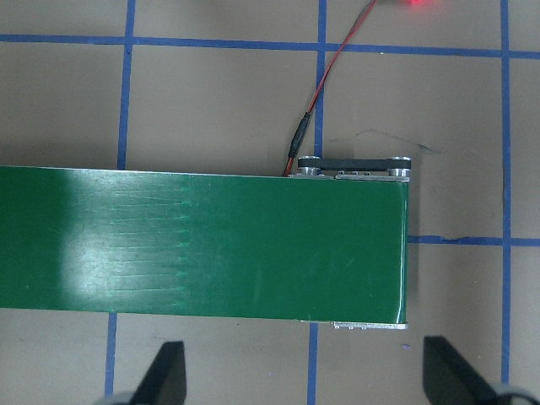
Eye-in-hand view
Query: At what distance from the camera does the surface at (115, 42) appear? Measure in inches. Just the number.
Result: 19.0
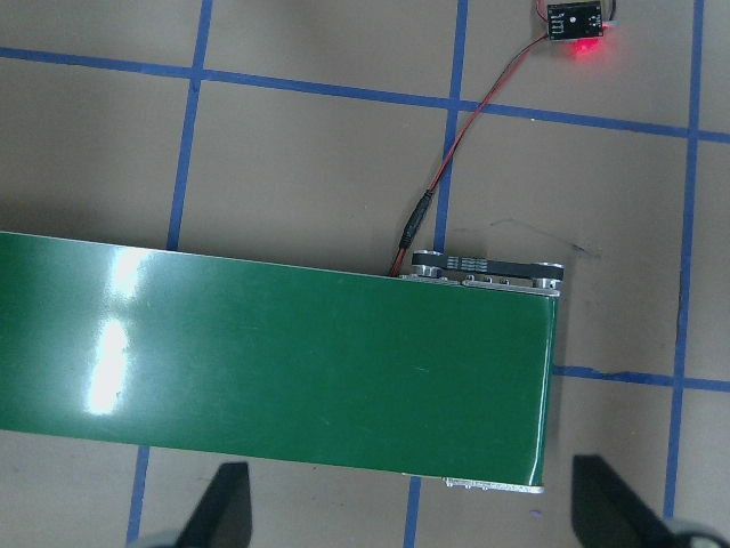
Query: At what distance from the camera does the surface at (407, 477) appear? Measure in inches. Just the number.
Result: 18.8
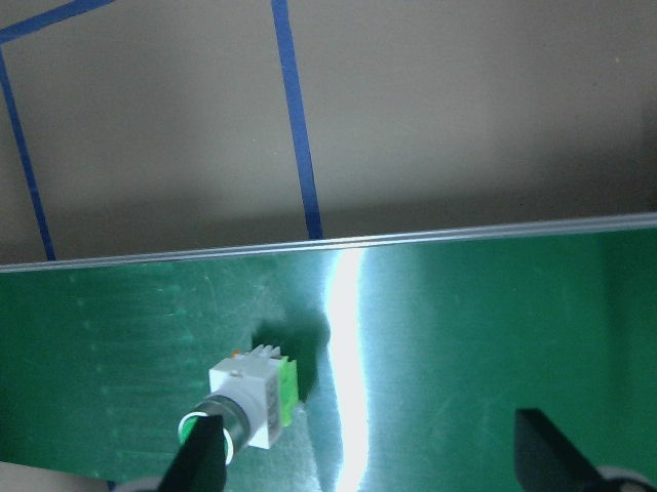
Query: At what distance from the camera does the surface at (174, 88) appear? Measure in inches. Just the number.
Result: 12.4
